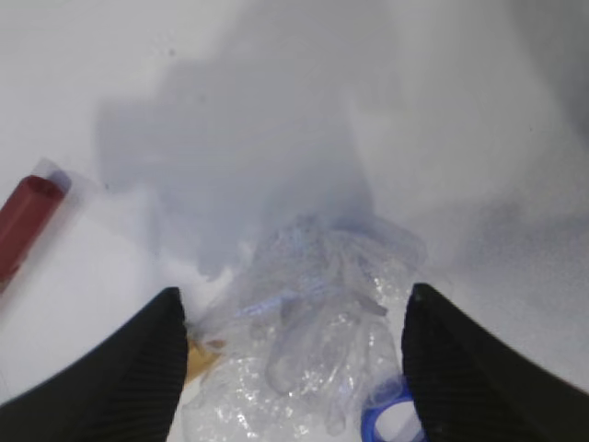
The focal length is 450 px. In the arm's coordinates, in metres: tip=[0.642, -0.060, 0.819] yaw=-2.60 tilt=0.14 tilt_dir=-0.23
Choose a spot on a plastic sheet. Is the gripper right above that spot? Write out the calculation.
Plastic sheet: at (313, 341)
Spot straight below the gripper: (297, 260)
Gap right in the image: about 0.005 m
Gap up in the image: about -0.028 m
Image right, in the arm's axes = (cos(yaw), sin(yaw)) = (cos(-2.60), sin(-2.60)) = (-0.857, -0.516)
Image up, in the arm's axes = (-sin(yaw), cos(yaw)) = (0.516, -0.857)
Move = gap right * image right + gap up * image up = 0.005 * (-0.857, -0.516) + (-0.028) * (0.516, -0.857) = (-0.019, 0.021) m
Target = tip + move = (0.642, -0.060) + (-0.019, 0.021) = (0.623, -0.039) m
Distance to move = sqrt((-0.019)^2 + 0.021^2) = 0.028 m
Lined up (within 0.02 m)? 0.028 >= 0.02, so no
